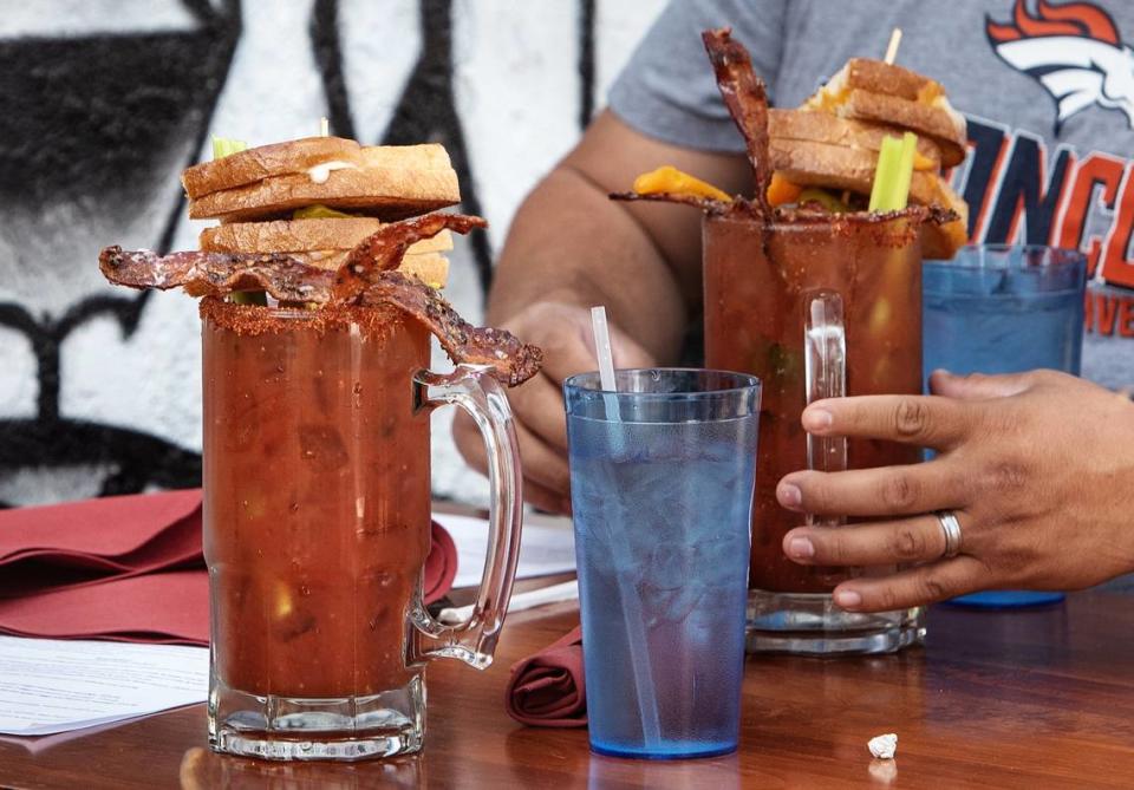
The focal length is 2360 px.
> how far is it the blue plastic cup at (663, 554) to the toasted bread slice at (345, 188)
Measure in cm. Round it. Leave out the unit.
21
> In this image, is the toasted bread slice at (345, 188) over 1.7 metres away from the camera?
No
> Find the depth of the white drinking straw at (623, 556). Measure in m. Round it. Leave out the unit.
1.05
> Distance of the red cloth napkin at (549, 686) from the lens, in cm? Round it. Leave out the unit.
111
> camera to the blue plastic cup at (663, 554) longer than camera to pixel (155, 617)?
No
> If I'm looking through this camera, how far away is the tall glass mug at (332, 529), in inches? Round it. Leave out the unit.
40
